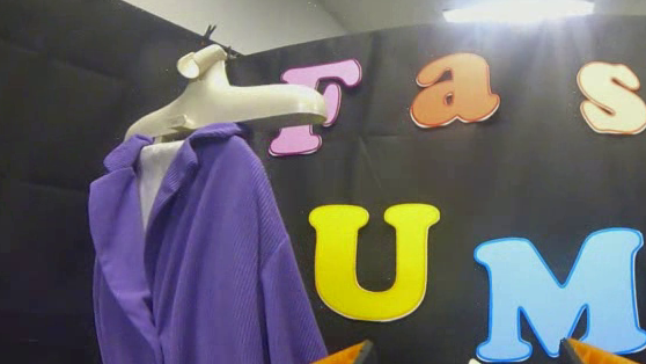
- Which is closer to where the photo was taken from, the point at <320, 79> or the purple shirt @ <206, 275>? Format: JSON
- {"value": "purple shirt @ <206, 275>"}
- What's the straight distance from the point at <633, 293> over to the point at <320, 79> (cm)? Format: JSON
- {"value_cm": 102.4}
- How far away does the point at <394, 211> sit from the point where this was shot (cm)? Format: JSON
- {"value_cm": 85.1}
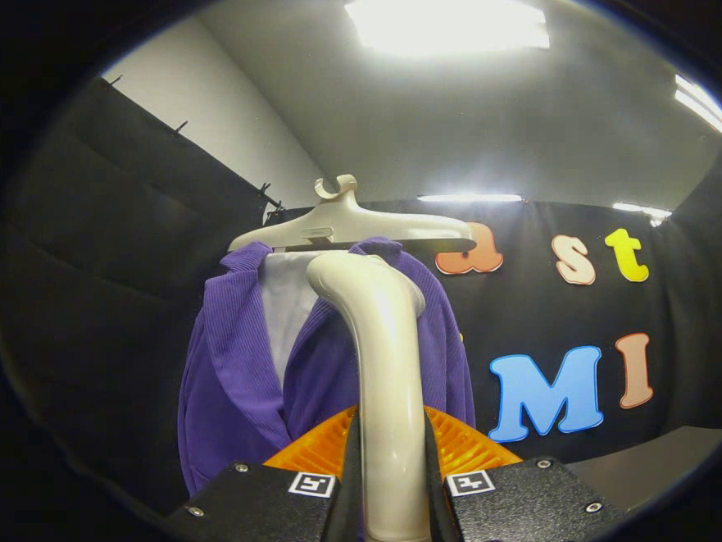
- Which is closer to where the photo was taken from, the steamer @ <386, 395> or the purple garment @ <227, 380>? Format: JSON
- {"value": "steamer"}
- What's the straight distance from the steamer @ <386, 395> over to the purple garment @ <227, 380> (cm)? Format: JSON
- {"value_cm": 19.8}
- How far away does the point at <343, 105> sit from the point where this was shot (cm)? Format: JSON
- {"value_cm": 184.3}
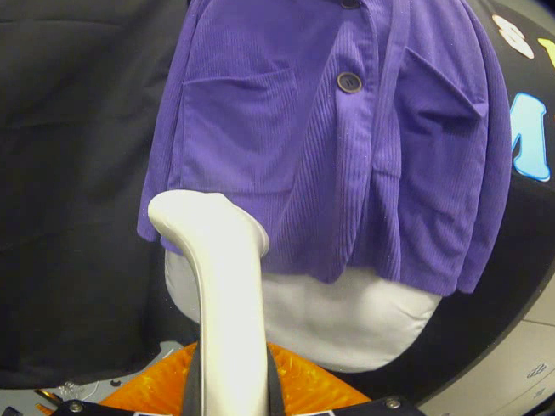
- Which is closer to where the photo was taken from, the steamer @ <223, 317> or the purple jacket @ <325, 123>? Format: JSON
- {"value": "steamer"}
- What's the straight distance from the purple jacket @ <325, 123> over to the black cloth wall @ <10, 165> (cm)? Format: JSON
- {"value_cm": 67.8}
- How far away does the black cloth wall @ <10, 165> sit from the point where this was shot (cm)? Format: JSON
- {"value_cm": 41.5}
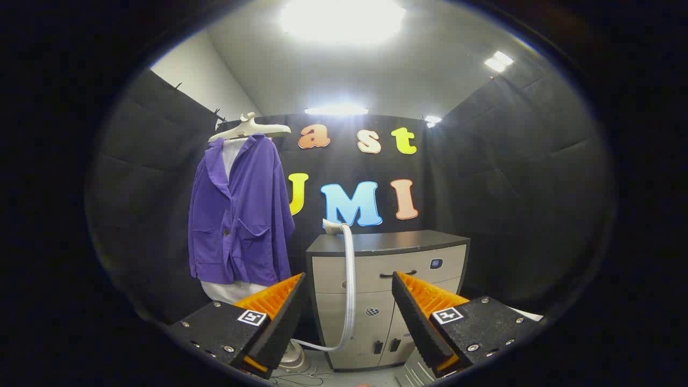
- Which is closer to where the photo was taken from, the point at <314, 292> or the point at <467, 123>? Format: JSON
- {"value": "point at <314, 292>"}
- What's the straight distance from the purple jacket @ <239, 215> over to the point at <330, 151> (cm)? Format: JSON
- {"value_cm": 83.1}
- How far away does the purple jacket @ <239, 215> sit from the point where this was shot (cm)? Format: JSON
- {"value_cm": 44.8}
